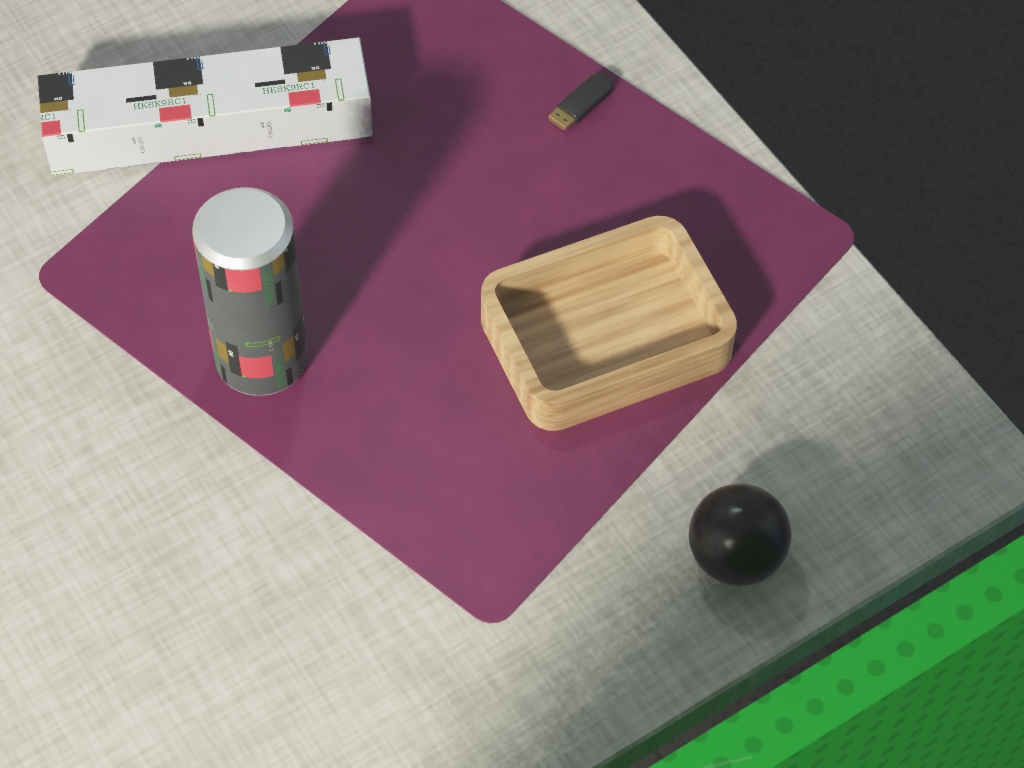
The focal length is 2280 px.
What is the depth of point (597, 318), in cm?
132.8
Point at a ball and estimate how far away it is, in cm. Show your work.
Position in the image: (740, 534)
Edge pixels: (703, 498), (775, 570)
Size in pixels = √((775 − 703)² + (570 − 498)²) = 102 px
True size ≈ 5.4 cm
Depth = focal length × true size / size in pixels = 2280 × 5.4 / 102 = 120.7 cm
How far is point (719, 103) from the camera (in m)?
1.419
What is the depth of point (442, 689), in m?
1.208
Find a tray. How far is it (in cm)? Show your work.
Position in the image: (607, 322)
Edge pixels: (499, 360), (715, 282)
Size in pixels = √((715 − 499)² + (360 − 282)²) = 230 px
True size ≈ 13.2 cm
Depth = focal length × true size / size in pixels = 2280 × 13.2 / 230 = 130.9 cm
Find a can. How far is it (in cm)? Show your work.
Position in the image: (251, 290)
Edge pixels: (203, 297), (299, 285)
Size in pixels = √((299 − 203)² + (297 − 285)²) = 97 px
True size ≈ 5.2 cm
Depth = focal length × true size / size in pixels = 2280 × 5.2 / 97 = 122.2 cm
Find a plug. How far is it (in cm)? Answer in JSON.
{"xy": [582, 101], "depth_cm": 140.5}
